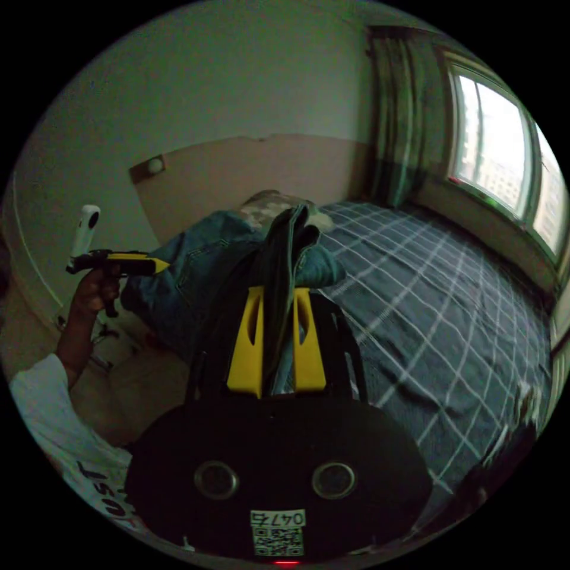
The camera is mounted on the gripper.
Less than 300 millimetres between the lens and pixel <231, 150>?
=> no
Less than 500 millimetres between the lens and pixel <288, 167>?
=> no
Less than 1000 millimetres between the lens and pixel <350, 266>?
=> yes
